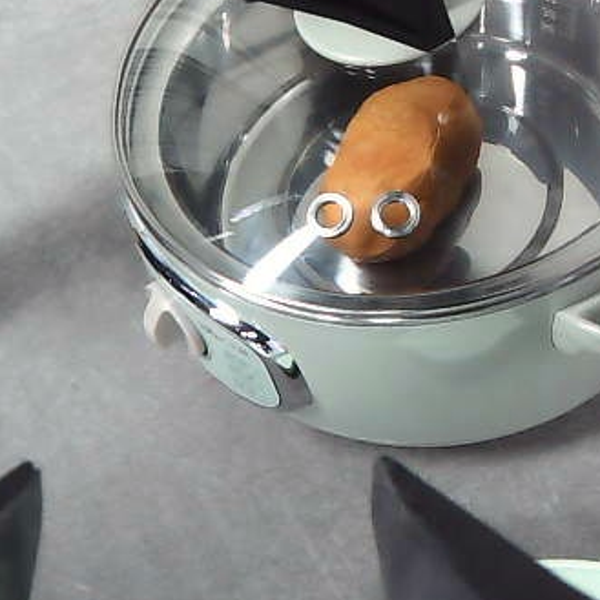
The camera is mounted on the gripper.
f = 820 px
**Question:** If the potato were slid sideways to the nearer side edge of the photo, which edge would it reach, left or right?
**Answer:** right

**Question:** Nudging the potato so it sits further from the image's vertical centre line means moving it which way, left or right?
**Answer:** right

